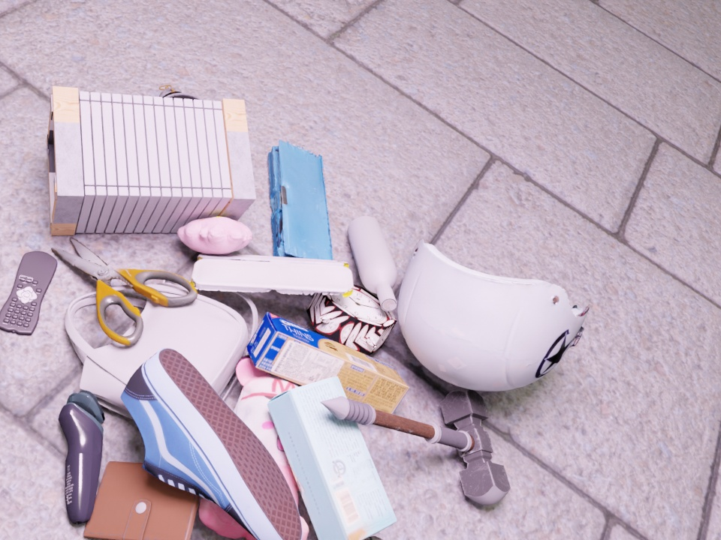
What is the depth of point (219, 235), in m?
0.896
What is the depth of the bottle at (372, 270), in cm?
98.5
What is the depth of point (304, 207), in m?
1.036
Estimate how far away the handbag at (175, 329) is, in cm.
86.0
